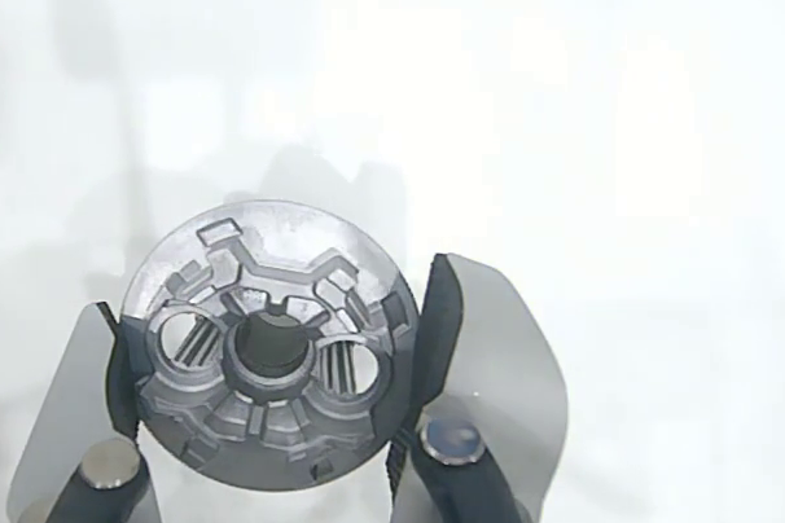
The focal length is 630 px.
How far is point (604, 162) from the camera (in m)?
0.165
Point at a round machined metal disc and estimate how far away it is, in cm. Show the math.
Location: (267, 322)
Edges: (250, 487), (282, 202)
Span in the image = √((282 − 250)² + (487 − 202)²) = 287 px
Real span ≈ 5.5 cm
Depth = focal length × real span / span in the image = 630 × 5.5 / 287 = 12.1 cm
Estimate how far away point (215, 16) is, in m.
0.161
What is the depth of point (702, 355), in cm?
17.8
